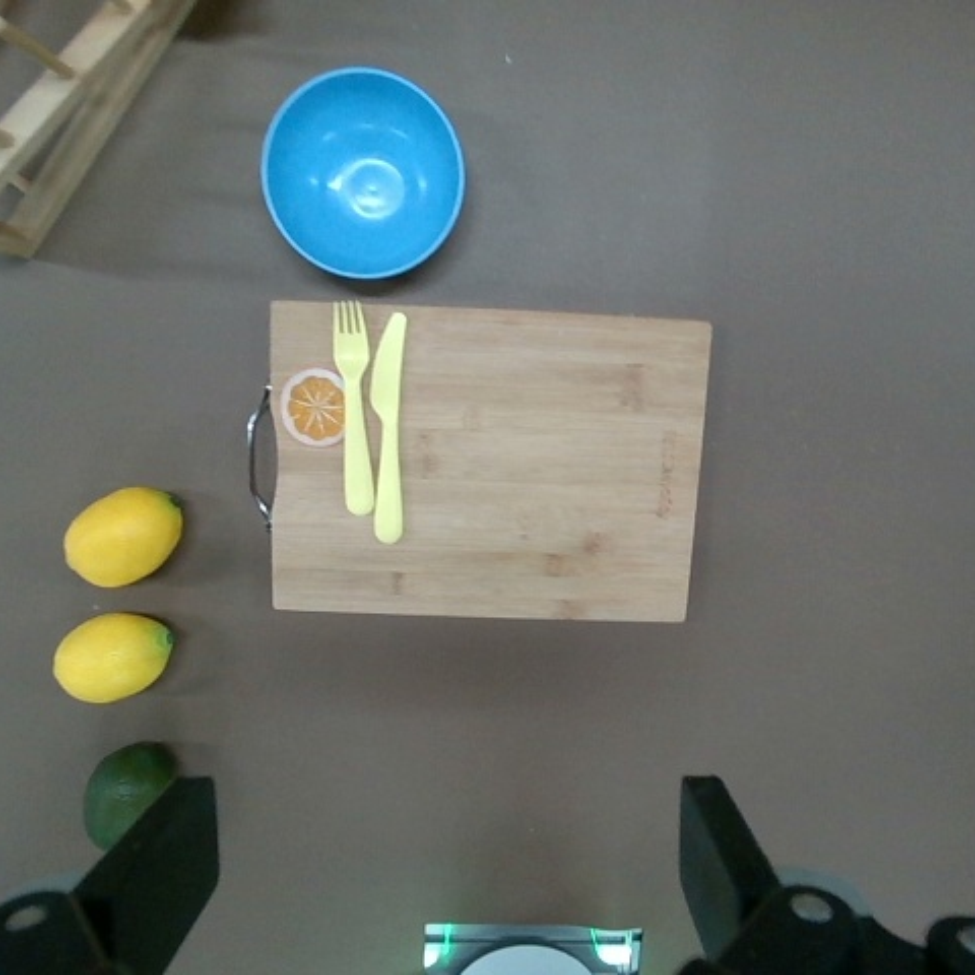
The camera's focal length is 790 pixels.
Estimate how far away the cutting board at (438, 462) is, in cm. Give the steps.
Real size ≈ 31.9 cm
Edge pixels: (279, 454), (697, 475)
Size in pixels = √((697 − 279)² + (475 − 454)²) = 419 px
Depth = focal length × real size ÷ size in pixels = 790 × 31.9 ÷ 419 = 60.1 cm
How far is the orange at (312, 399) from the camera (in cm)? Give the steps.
Real size ≈ 5.7 cm
Edge pixels: (312, 368), (312, 445)
Size in pixels = 445 − 368 = 77 px
Depth = focal length × real size ÷ size in pixels = 790 × 5.7 ÷ 77 = 58.5 cm
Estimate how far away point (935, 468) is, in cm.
63.1
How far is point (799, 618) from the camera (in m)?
0.648
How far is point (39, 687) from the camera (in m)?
0.628
